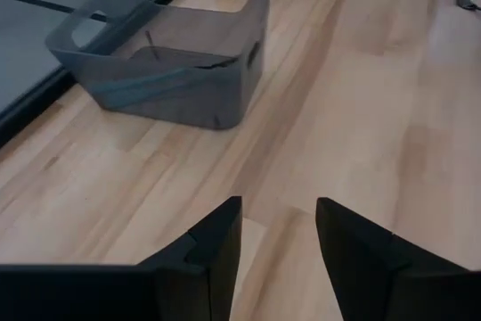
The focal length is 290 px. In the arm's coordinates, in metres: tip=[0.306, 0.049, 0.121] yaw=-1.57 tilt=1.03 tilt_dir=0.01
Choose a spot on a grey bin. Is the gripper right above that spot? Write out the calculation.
Grey bin: at (179, 74)
Going straight down, the gripper lands at: (276, 300)
Error right in the image ~ -0.079 m
Error up in the image ~ 0.163 m
Image right, in the arm's axes = (cos(yaw), sin(yaw)) = (cos(-1.57), sin(-1.57)) = (0.001, -1.000)
Image up, in the arm's axes = (-sin(yaw), cos(yaw)) = (1.000, 0.001)
Move = error right * image right + error up * image up = -0.079 * (0.001, -1.000) + 0.163 * (1.000, 0.001) = (0.163, 0.079) m
Target = tip + move = (0.306, 0.049) + (0.163, 0.079) = (0.469, 0.128) m
Distance to move = sqrt(0.163**2 + 0.079**2) = 0.181 m
Lined up (within 0.02 m)? 0.181 >= 0.02, so no
